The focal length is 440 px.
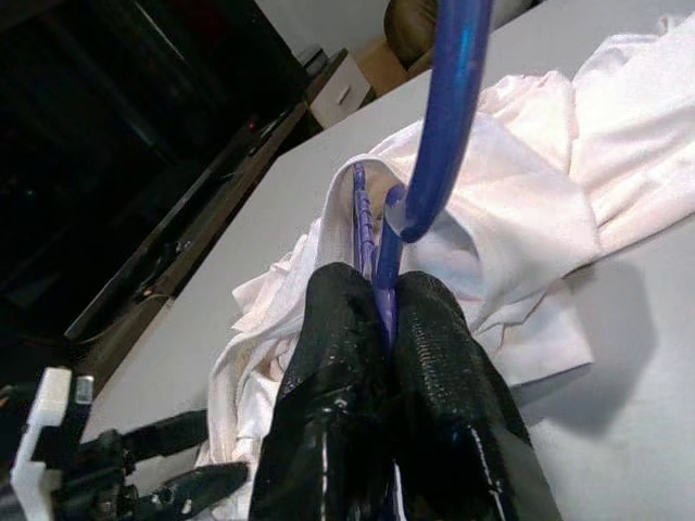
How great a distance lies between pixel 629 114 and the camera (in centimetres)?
26.9

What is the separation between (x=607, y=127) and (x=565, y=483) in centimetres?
21.4

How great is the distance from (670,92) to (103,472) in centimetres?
41.4

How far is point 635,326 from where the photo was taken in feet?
0.665

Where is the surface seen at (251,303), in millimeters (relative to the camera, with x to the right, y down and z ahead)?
(-108, 55, 487)

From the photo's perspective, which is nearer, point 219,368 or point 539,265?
point 539,265

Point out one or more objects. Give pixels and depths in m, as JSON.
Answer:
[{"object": "hook", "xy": [443, 130], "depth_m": 0.053}]

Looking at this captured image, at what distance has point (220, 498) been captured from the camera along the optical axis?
280mm

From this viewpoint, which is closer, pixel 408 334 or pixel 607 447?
pixel 408 334

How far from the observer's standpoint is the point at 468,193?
23.3 cm

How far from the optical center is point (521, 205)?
0.227m

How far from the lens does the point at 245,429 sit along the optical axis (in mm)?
313

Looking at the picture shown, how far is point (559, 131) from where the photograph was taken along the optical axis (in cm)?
29.6

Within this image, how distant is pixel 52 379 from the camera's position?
0.248m

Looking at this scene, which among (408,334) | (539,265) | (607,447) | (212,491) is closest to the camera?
(408,334)

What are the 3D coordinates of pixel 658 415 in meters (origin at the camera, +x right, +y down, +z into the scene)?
(0.126, 0.065, 0.173)

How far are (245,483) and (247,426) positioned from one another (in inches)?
1.61

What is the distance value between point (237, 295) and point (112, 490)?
0.808 ft
